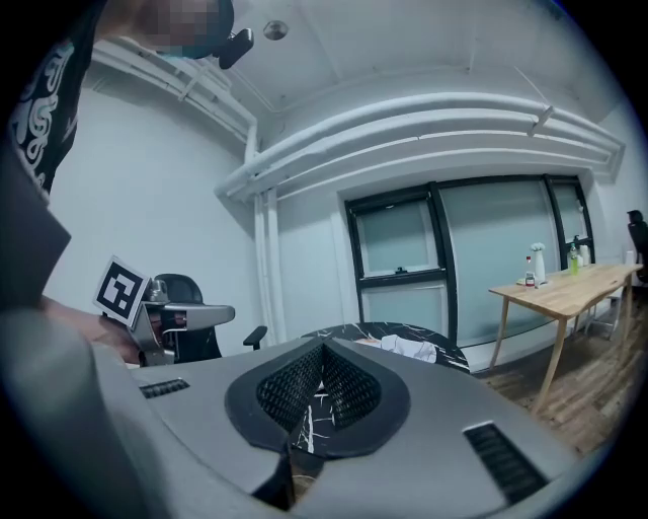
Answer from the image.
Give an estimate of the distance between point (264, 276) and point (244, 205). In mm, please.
912mm
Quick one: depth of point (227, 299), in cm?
129.8cm
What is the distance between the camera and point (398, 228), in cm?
142.0cm
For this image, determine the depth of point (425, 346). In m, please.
0.354m
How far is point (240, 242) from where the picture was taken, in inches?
60.5in
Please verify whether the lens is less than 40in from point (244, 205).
no
